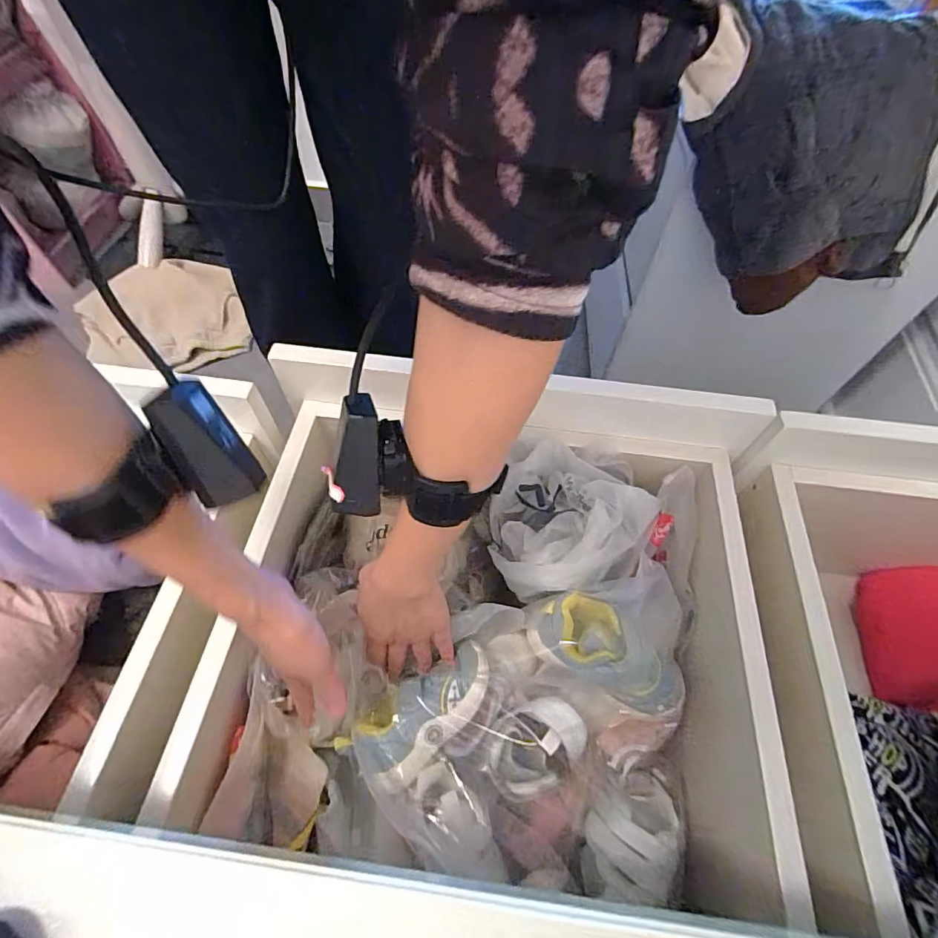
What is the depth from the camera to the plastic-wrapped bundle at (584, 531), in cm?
45.1
